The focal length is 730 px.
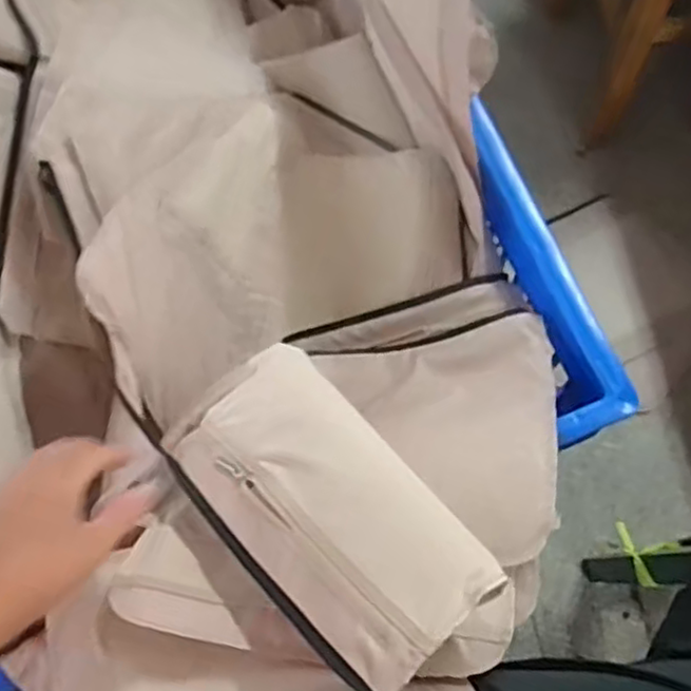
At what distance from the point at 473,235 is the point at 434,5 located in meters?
0.205

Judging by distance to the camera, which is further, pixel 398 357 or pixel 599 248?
pixel 599 248

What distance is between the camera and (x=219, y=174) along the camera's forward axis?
0.792 meters

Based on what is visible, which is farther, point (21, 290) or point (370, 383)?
point (21, 290)

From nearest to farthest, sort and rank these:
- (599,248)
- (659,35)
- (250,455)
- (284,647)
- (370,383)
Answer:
(284,647) < (250,455) < (370,383) < (659,35) < (599,248)

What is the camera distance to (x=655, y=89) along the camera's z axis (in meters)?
1.187

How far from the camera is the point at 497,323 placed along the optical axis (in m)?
0.697

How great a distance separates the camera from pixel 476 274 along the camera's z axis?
0.710 metres

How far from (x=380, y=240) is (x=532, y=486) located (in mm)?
320

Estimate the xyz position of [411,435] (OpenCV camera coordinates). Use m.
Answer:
(0.060, 0.079, 0.629)

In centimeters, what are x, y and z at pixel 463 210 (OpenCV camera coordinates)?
(11.7, -12.9, 71.3)

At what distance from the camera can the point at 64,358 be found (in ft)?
2.644

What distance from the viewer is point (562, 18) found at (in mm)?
1279

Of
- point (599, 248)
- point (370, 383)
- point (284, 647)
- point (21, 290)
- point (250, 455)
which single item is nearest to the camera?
point (284, 647)

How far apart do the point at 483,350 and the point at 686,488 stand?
22.59 inches

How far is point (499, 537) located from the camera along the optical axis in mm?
537

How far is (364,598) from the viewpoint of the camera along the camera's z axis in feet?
1.499

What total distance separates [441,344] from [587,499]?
494 millimetres

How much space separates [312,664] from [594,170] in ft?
3.328

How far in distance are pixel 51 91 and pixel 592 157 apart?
856mm

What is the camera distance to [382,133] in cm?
83.0

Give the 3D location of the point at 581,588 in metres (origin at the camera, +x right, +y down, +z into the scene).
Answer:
(0.340, 0.349, 1.006)

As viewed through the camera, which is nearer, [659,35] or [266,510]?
[266,510]
